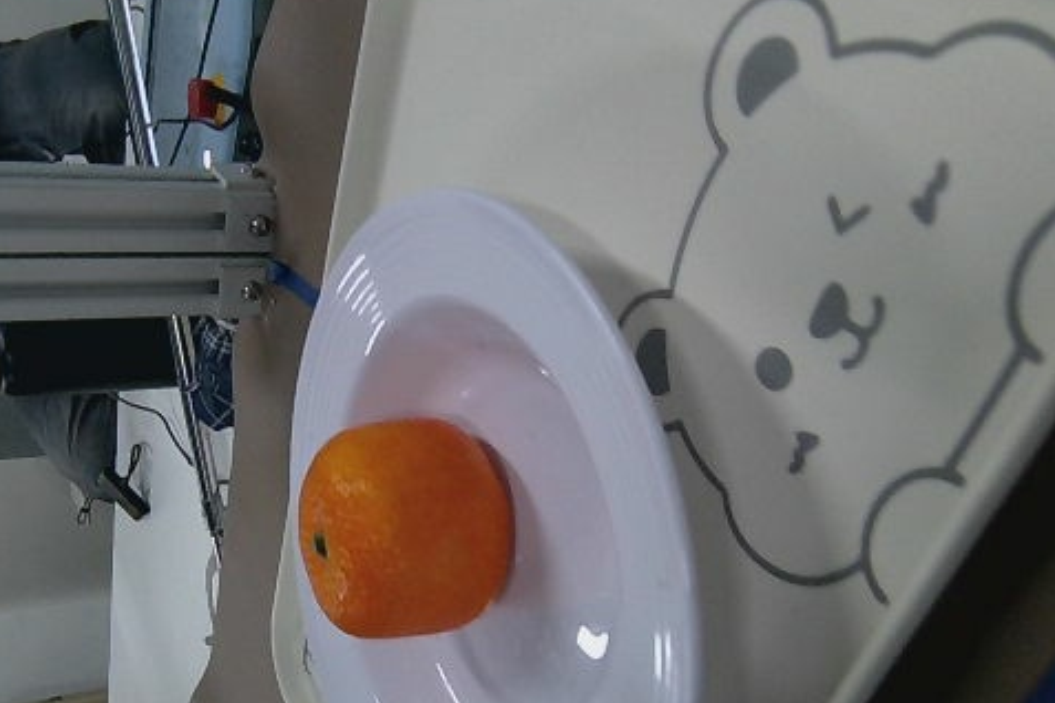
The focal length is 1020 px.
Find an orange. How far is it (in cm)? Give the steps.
Position in the image: (403, 507)
Edges: (299, 537), (512, 516)
Size in the image = sqrt((512 - 299)^2 + (537 - 516)^2) = 214 px
Real size ≈ 6.7 cm
Distance from the camera = focal length * real size / size in the image = 1020 * 6.7 / 214 = 31.9 cm
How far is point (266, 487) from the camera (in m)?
0.530
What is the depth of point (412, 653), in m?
0.390
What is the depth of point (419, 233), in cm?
29.4
